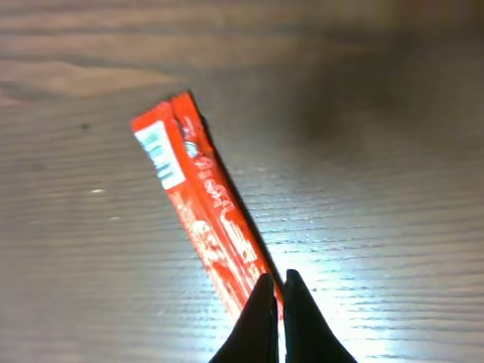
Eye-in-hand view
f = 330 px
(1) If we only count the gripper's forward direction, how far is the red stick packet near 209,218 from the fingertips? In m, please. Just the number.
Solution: 0.070
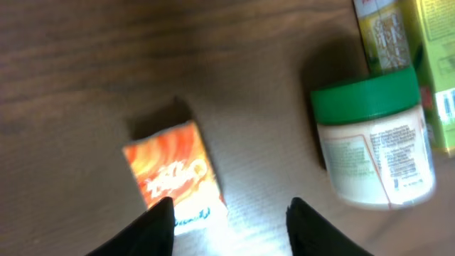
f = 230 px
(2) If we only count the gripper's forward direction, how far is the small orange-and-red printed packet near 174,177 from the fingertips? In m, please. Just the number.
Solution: 0.057
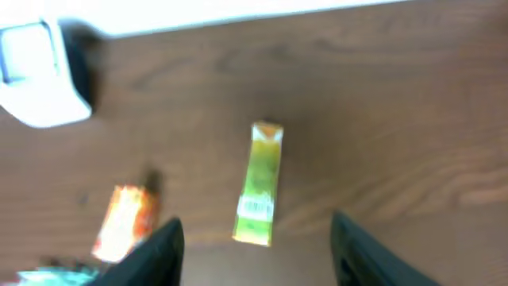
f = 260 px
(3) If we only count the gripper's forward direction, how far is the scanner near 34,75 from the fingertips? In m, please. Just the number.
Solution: 0.261
